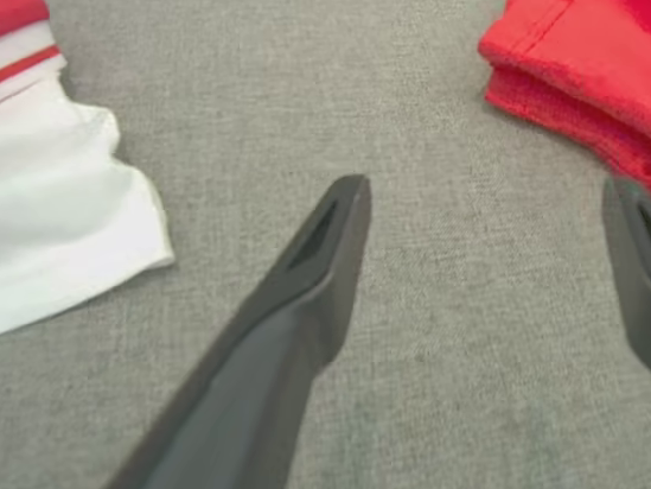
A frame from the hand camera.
How far does pixel (623,143) lie from the point of view of this shot? Give it in cm. Approx. 17.7cm
How far does pixel (263,449) lie from the point of view of this shot? Give it in cm. Approx. 7.3cm
How far does pixel (441,306) lie from the point of view of this shot? Give it in cm. Approx. 16.5cm
How far does pixel (576,52) lie from the point of view of this shot? Give it in cm. Approx. 18.1cm
How far does pixel (533,211) lie from the point of view of this shot? Give it in cm. Approx. 18.0cm
How far does pixel (216,287) lie from the point of view of this shot? Give it in cm. Approx. 17.0cm
